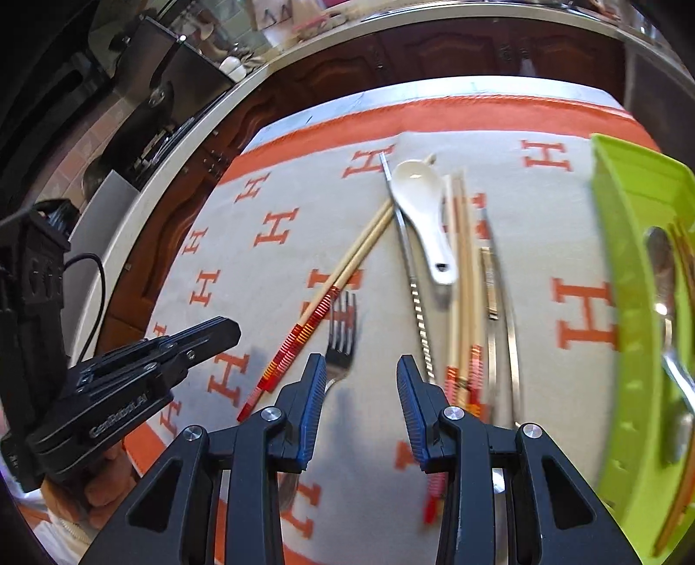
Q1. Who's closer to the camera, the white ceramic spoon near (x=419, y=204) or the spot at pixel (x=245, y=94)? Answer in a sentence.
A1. The nearer to the camera, of the white ceramic spoon near (x=419, y=204) and the spot at pixel (x=245, y=94), is the white ceramic spoon near (x=419, y=204).

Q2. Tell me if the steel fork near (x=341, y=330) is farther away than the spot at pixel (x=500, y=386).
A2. yep

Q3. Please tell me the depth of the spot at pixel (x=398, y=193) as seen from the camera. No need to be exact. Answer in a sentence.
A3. The spot at pixel (x=398, y=193) sits 19 centimetres from the camera.

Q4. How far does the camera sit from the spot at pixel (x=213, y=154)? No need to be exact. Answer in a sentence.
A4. The spot at pixel (x=213, y=154) sits 50 centimetres from the camera.

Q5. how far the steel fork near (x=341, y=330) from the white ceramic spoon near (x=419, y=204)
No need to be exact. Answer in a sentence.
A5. The segment joining the steel fork near (x=341, y=330) and the white ceramic spoon near (x=419, y=204) has a length of 11 centimetres.

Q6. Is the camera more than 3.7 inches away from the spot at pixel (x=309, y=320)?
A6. yep

